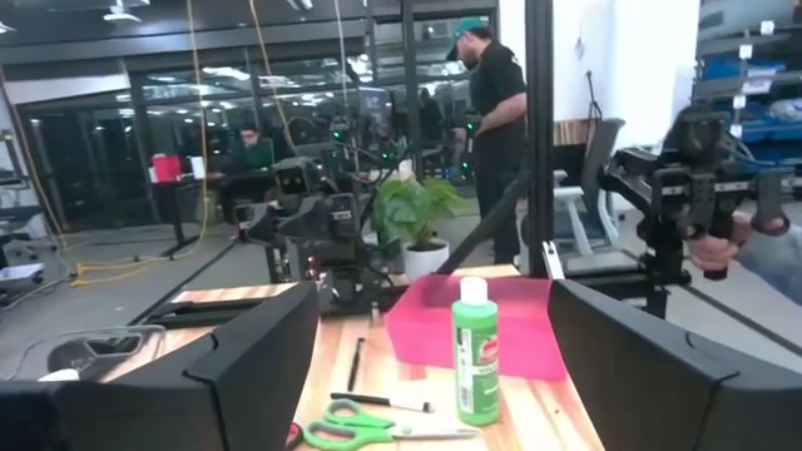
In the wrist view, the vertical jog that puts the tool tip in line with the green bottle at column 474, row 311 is 0.174 m down.
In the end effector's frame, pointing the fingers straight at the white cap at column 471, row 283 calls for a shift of 0.062 m right and 0.149 m down.
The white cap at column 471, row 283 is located 0.338 m from the end effector's fingertips.
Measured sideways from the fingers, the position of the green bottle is 0.064 m right.
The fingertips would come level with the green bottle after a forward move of 0.282 m.
